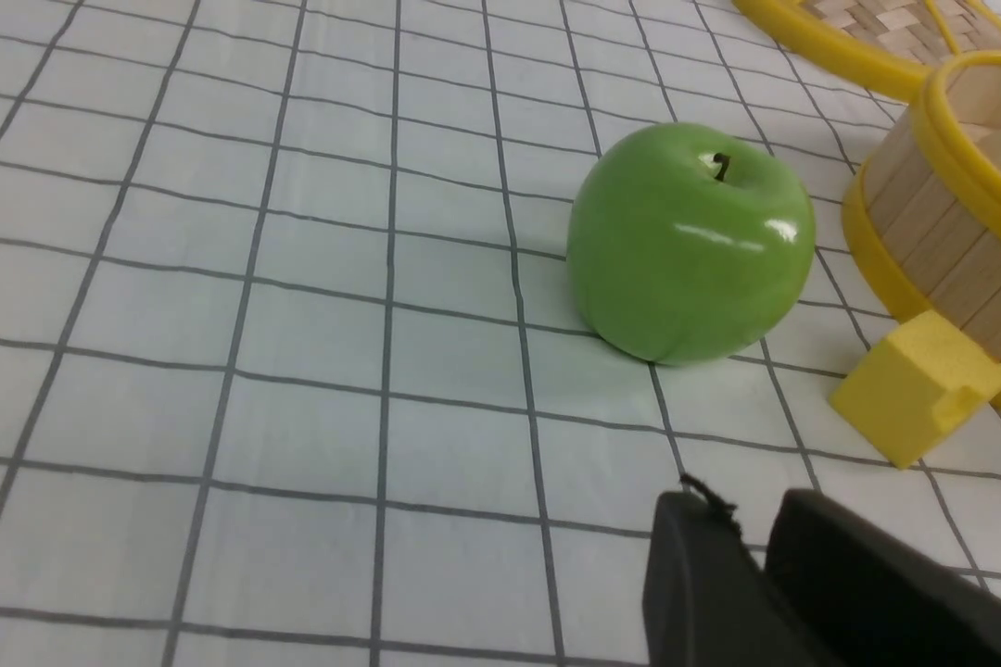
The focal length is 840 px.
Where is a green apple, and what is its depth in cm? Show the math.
Position in the image: (691, 242)
Opposite edges: (573, 203), (800, 292)
Span in the image = sqrt((800 - 573)^2 + (292 - 203)^2) = 244 px
True span ≈ 7.7 cm
Distance from the camera = focal length * true span / span in the image = 840 * 7.7 / 244 = 26.5 cm
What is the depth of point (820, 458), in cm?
28.5
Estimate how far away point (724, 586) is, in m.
0.09
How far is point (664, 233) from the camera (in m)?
0.26
